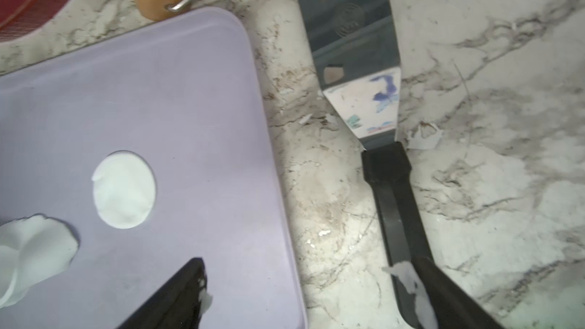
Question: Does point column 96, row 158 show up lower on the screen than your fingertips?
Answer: No.

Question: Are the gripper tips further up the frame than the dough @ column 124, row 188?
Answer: No.

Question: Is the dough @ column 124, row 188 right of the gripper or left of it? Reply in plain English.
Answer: Horizontally, the dough @ column 124, row 188 is offset from the gripper to the left.

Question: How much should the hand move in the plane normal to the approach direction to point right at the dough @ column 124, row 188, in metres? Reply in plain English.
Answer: The in-plane displacement from the gripper axis to the dough @ column 124, row 188 amounts to 0.161 metres left and 0.047 metres down.

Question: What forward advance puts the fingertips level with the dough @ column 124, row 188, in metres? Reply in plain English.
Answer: For the fingertips to be even with the dough @ column 124, row 188, the arm must advance 0.110 metres.

